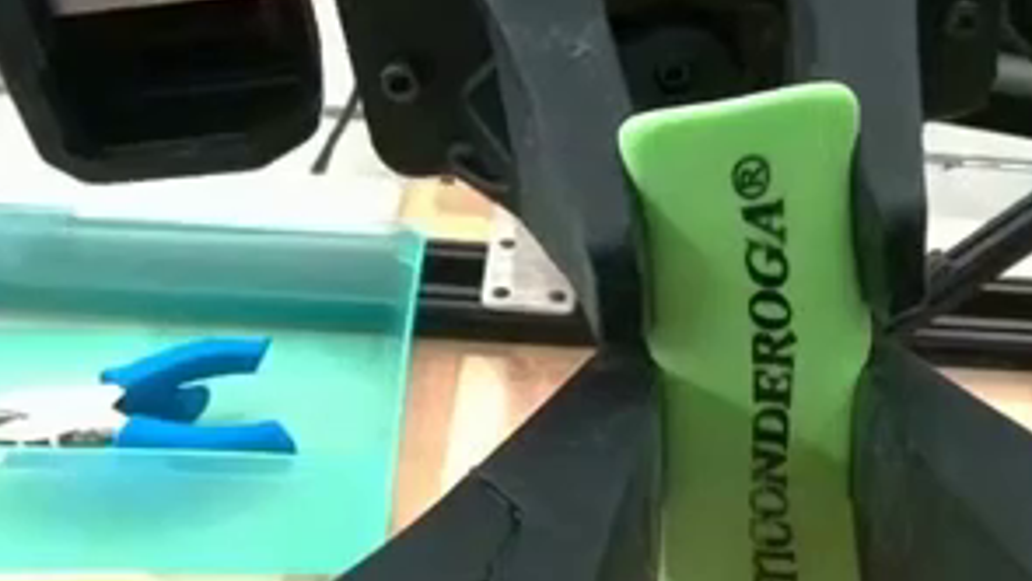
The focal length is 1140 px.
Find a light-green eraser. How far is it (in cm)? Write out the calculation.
Pixel: (750, 348)
Edge pixels: (656, 365), (869, 346)
Size in the image = √((869 - 656)² + (365 - 346)²) = 214 px
Real size ≈ 2.0 cm
Depth = focal length × real size / size in the image = 1140 × 2.0 / 214 = 10.7 cm
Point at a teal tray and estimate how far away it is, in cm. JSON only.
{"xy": [43, 509], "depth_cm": 46.3}
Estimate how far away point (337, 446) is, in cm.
54.3
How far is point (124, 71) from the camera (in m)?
0.162
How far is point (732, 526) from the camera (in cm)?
10.5
